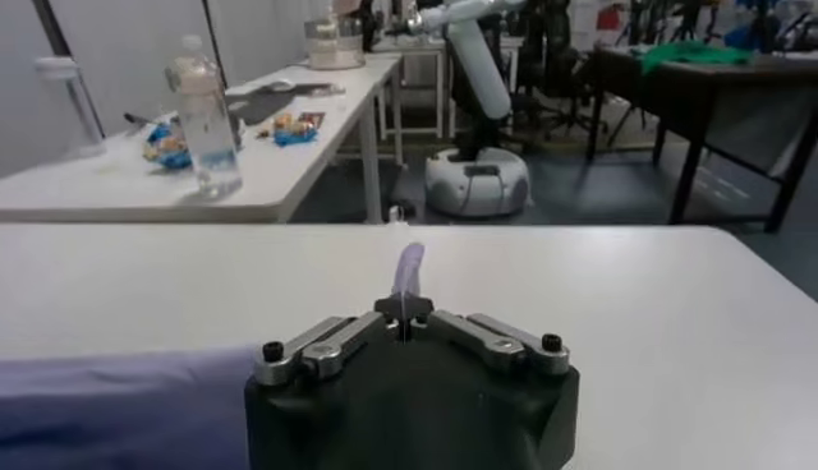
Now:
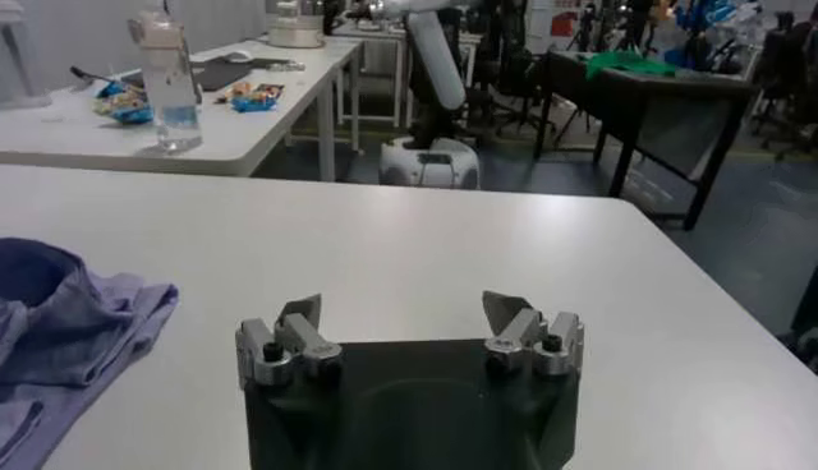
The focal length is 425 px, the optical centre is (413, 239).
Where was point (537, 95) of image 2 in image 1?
[585, 94]
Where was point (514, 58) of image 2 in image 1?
[559, 58]
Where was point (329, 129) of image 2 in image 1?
[372, 147]
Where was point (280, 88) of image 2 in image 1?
[321, 116]
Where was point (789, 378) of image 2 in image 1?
out of view
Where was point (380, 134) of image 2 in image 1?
[424, 147]
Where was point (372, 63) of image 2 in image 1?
[412, 75]
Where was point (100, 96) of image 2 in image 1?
[149, 140]
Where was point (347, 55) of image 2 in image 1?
[386, 73]
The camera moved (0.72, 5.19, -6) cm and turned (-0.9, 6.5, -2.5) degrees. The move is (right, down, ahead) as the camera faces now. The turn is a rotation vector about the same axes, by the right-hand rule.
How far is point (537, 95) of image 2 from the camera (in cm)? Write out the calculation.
In image 1: (585, 94)
Lens distortion: small
Corrected for the turn = (585, 94) rotated by (0.9, -6.5, 2.5) degrees = (538, 99)
Shift in y = 99 - 95 = 4 px, too small to triangulate
Estimated depth ≈ 353.7 cm
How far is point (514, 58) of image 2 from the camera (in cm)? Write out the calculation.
In image 1: (559, 58)
Lens distortion: small
Corrected for the turn = (559, 58) rotated by (0.9, -6.5, 2.5) degrees = (515, 61)
Shift in y = 61 - 58 = 3 px, too small to triangulate
Estimated depth ≈ 346.9 cm
